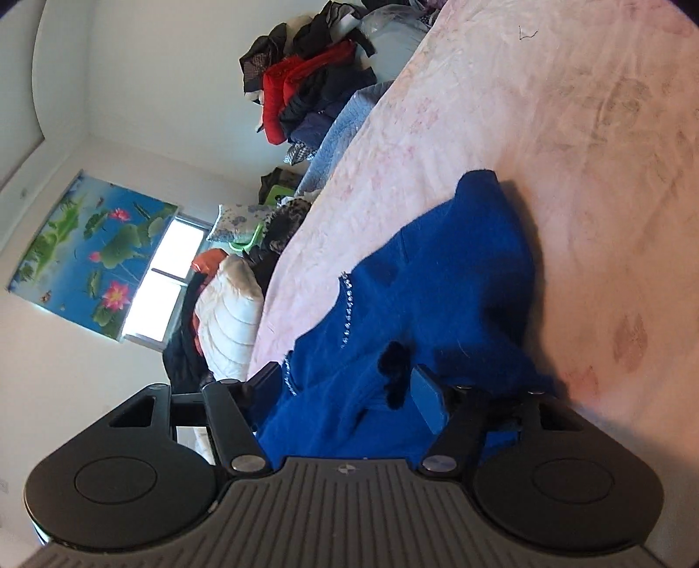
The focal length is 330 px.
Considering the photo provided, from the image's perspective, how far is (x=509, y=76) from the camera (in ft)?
0.579

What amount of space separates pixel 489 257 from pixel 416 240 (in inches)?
3.40

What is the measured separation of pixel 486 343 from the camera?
0.120 meters

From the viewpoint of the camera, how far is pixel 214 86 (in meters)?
1.898

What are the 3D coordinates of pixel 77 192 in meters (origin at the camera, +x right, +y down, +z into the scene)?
(-2.269, -0.823, 1.946)

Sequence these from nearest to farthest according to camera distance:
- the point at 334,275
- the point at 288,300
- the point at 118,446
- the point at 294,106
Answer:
1. the point at 118,446
2. the point at 334,275
3. the point at 288,300
4. the point at 294,106

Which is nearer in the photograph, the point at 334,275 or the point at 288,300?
the point at 334,275

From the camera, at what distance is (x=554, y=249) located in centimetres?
12.5

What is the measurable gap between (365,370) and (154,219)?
8.585ft

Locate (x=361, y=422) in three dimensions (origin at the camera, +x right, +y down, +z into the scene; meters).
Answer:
(0.010, 0.092, 0.213)

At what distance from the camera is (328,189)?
1.913 feet

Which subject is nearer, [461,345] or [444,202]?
[461,345]

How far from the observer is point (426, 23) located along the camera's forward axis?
115.4 cm

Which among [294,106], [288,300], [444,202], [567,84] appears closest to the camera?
[567,84]

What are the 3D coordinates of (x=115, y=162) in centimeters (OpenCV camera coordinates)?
(-207.9, -115.8, 222.7)

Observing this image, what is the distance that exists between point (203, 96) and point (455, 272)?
257.6cm

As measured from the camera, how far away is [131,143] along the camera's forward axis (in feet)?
7.621

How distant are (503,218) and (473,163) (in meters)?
0.073

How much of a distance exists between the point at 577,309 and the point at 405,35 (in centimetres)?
161.4

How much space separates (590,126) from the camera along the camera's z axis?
0.364 ft

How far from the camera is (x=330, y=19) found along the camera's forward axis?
1229 mm

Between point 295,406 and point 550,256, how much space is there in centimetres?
29.4

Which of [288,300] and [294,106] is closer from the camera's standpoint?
[288,300]
